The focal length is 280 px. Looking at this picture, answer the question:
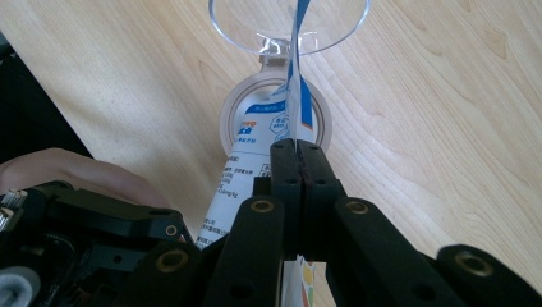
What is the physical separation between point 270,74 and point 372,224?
14.5cm

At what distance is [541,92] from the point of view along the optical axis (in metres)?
0.314

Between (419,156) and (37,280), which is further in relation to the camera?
(419,156)

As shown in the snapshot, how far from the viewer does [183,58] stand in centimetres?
27.9

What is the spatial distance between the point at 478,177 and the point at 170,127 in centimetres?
33.6

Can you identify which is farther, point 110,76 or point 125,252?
point 110,76

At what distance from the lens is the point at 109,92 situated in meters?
0.272

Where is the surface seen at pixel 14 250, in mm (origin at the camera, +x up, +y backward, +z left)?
(-36, -104, 96)

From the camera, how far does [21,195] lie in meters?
0.111

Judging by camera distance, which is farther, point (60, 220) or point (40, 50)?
point (40, 50)

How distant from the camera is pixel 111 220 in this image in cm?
11.9

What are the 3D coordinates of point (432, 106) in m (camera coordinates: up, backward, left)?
(0.051, -0.302, -0.177)

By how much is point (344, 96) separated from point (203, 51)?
0.499ft

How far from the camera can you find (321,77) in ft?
0.955

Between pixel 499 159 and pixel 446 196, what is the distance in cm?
7.5

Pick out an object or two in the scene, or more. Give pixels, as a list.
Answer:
- clear open-lidded jar [230,122]

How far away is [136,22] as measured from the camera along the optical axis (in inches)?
10.82

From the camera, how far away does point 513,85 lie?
311 mm
